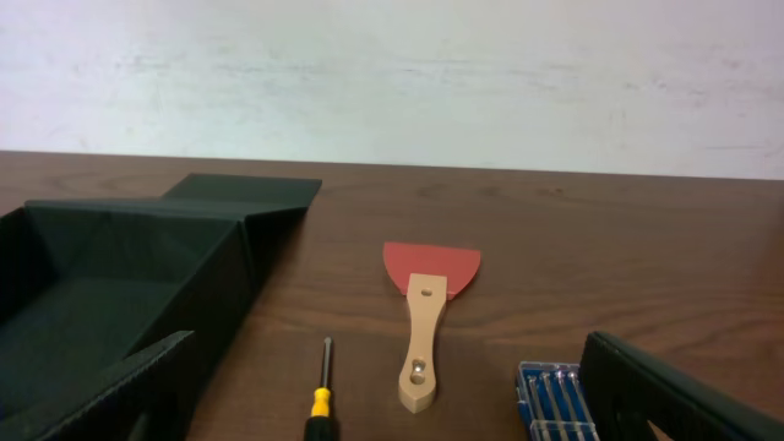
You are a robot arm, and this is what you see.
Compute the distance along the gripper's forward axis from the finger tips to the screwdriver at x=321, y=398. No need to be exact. 0.11 m
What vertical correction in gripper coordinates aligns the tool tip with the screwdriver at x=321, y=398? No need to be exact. down 0.14 m
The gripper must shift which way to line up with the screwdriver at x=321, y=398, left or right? left
